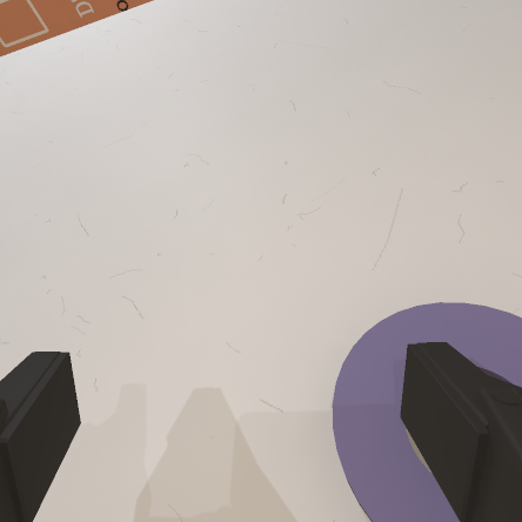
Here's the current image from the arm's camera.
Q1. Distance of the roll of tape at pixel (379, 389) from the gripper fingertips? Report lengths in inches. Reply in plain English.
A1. 1.7 inches from the fingertips.

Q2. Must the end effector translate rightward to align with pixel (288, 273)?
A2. yep

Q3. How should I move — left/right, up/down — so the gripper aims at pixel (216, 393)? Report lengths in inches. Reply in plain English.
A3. Move 0.3 inches left and 1.2 inches down.

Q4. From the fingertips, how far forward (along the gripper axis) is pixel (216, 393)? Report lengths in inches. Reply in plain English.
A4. I'd say 1.4 inches.

